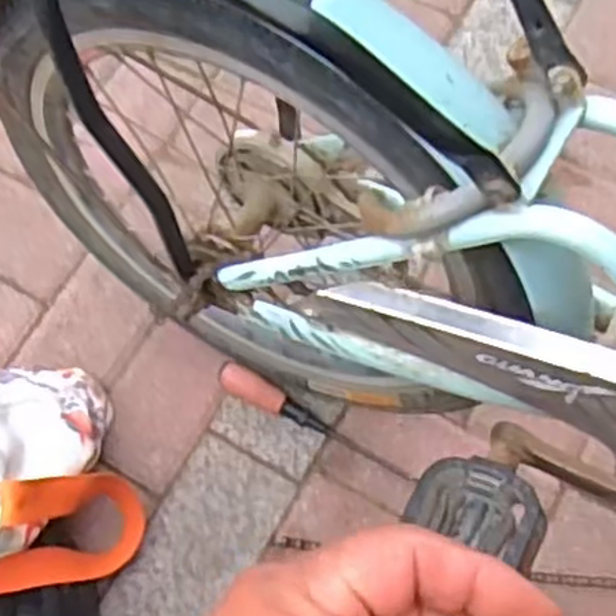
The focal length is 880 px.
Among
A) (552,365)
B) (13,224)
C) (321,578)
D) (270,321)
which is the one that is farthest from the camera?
(13,224)

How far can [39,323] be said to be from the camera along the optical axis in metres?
0.842

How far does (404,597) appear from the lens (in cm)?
25.4

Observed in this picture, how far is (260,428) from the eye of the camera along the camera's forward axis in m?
0.806

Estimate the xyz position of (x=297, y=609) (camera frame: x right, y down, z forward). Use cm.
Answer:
(-0.3, 8.1, 24.0)

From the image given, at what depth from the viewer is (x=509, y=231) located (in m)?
0.429

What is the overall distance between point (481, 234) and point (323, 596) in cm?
23.6

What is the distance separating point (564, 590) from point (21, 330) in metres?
0.539

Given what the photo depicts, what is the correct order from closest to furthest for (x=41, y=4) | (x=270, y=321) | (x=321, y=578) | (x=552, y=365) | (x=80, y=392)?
(x=321, y=578) < (x=41, y=4) < (x=552, y=365) < (x=270, y=321) < (x=80, y=392)

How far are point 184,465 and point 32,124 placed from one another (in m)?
0.331

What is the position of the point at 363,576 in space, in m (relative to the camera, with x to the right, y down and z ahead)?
(0.015, 0.075, 0.250)

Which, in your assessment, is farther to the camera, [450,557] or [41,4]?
[41,4]

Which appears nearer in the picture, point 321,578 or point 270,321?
point 321,578

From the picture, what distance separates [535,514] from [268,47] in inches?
11.20

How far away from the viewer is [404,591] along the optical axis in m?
0.254

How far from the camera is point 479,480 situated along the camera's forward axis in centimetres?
50.2

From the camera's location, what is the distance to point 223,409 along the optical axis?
0.815 meters

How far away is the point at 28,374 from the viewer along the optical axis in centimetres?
77.4

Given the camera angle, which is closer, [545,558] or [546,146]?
[546,146]

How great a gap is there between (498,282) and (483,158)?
12.1 centimetres

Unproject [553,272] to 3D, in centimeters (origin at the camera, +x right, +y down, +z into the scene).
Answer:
(13.1, -1.9, 47.8)

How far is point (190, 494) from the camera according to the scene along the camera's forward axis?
78.7 cm

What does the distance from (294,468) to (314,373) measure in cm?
9.7
